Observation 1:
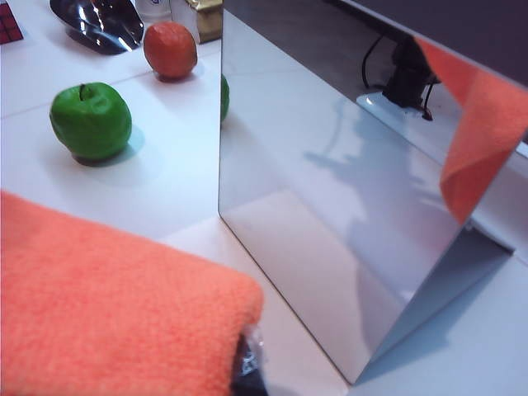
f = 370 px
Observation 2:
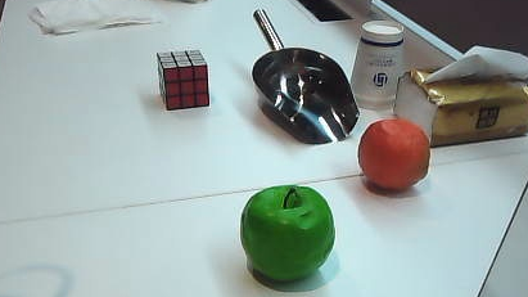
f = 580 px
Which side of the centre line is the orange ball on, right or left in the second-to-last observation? left
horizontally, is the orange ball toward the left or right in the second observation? right
